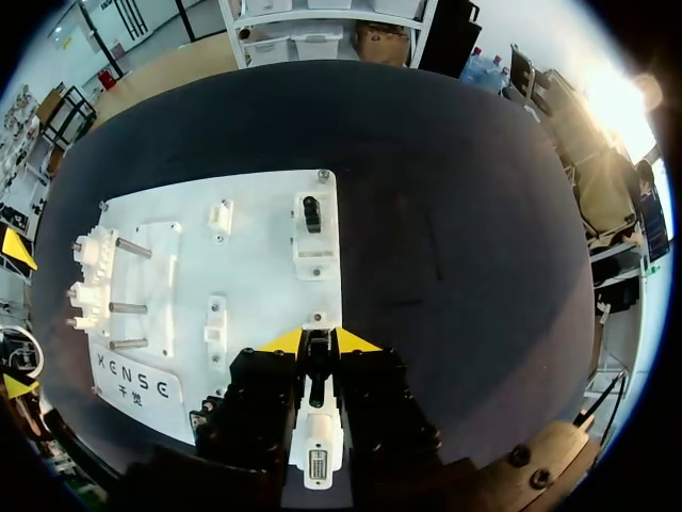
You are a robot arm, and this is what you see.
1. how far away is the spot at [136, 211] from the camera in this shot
17.6 cm
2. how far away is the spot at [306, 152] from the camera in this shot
19.8 cm
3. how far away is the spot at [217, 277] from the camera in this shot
16.0 cm
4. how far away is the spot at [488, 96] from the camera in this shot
24.9 cm
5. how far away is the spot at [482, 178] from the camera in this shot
19.5 cm
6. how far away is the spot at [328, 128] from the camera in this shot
20.7 cm
